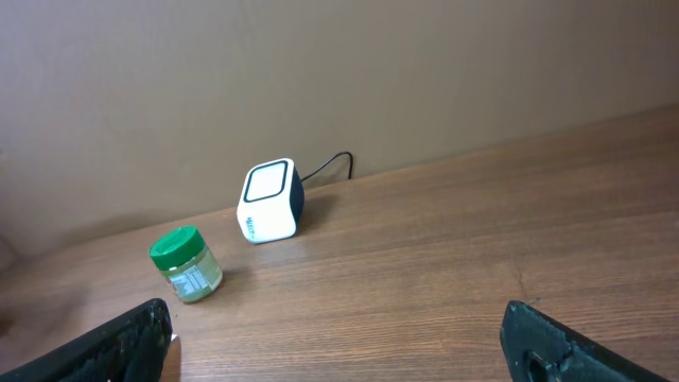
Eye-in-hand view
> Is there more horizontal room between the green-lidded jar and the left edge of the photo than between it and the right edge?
no
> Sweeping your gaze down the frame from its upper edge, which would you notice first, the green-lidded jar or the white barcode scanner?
the white barcode scanner
